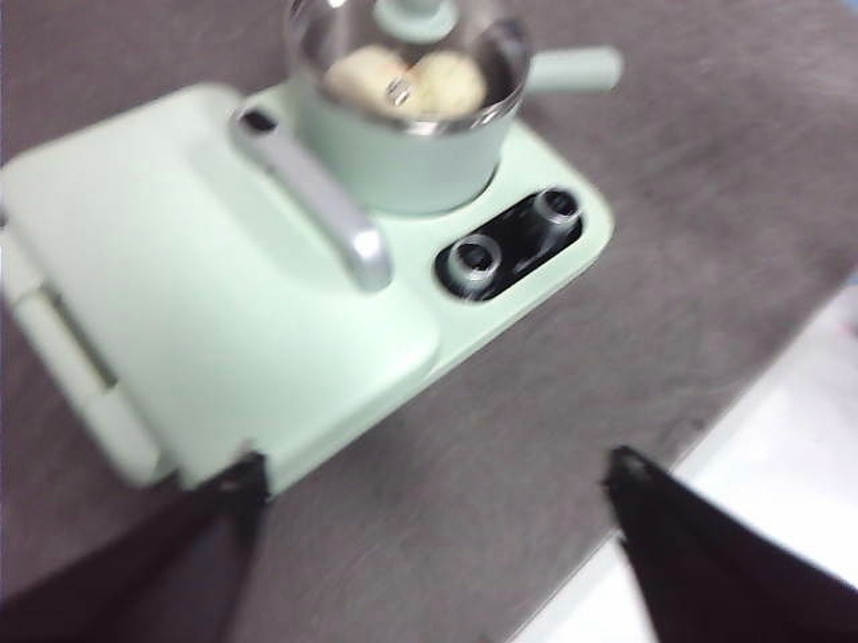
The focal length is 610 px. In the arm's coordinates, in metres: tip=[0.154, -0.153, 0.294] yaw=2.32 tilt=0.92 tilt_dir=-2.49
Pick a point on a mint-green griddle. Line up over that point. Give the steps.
Mint-green griddle: at (204, 327)
Spot straight below the gripper: (382, 620)
Offset right in the picture ≈ -0.109 m
Offset up in the picture ≈ 0.134 m
Picture right, in the arm's axes = (cos(yaw), sin(yaw)) = (cos(2.32), sin(2.32)) = (-0.681, 0.732)
Picture up, in the arm's axes = (-sin(yaw), cos(yaw)) = (-0.732, -0.681)
Move = offset right × picture right + offset up × picture up = -0.109 × (-0.681, 0.732) + 0.134 × (-0.732, -0.681) = (-0.024, -0.171) m
Target = tip + move = (0.154, -0.153) + (-0.024, -0.171) = (0.130, -0.324) m
Length of the move = √((-0.024)² + (-0.171)²) = 0.173 m
Already lined up (within 0.02 m)? 0.173 ≥ 0.02, so no
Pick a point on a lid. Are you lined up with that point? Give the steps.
Lid: at (424, 67)
Spot straight below the gripper: (382, 620)
Offset right in the picture ≈ 0.005 m
Offset up in the picture ≈ 0.299 m
Picture right, in the arm's axes = (cos(yaw), sin(yaw)) = (cos(2.32), sin(2.32)) = (-0.681, 0.732)
Picture up, in the arm's axes = (-sin(yaw), cos(yaw)) = (-0.732, -0.681)
Move = offset right × picture right + offset up × picture up = 0.005 × (-0.681, 0.732) + 0.299 × (-0.732, -0.681) = (-0.222, -0.200) m
Target = tip + move = (0.154, -0.153) + (-0.222, -0.200) = (-0.068, -0.353) m
Length of the move = √((-0.222)² + (-0.200)²) = 0.299 m
Lined up (within 0.02 m)? 0.299 ≥ 0.02, so no
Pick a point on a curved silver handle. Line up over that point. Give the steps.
Curved silver handle: at (266, 141)
Spot straight below the gripper: (382, 620)
Offset right in the picture ≈ -0.086 m
Offset up in the picture ≈ 0.238 m
Picture right, in the arm's axes = (cos(yaw), sin(yaw)) = (cos(2.32), sin(2.32)) = (-0.681, 0.732)
Picture up, in the arm's axes = (-sin(yaw), cos(yaw)) = (-0.732, -0.681)
Move = offset right × picture right + offset up × picture up = -0.086 × (-0.681, 0.732) + 0.238 × (-0.732, -0.681) = (-0.116, -0.225) m
Target = tip + move = (0.154, -0.153) + (-0.116, -0.225) = (0.038, -0.378) m
Length of the move = √((-0.116)² + (-0.225)²) = 0.253 m
Already lined up (within 0.02 m)? 0.253 ≥ 0.02, so no
